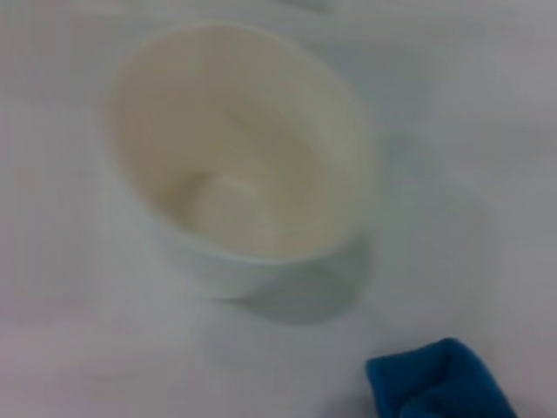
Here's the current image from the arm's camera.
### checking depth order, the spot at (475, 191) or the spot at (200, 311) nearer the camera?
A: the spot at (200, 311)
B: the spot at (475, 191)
A

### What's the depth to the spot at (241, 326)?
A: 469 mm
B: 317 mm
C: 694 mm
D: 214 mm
D

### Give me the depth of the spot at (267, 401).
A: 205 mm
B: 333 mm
A

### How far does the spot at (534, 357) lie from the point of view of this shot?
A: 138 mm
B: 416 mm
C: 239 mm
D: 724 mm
C

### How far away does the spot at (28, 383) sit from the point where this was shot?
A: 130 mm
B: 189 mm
B

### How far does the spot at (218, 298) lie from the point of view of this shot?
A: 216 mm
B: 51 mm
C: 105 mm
A

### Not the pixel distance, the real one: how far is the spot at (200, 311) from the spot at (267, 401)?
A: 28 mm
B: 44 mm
B

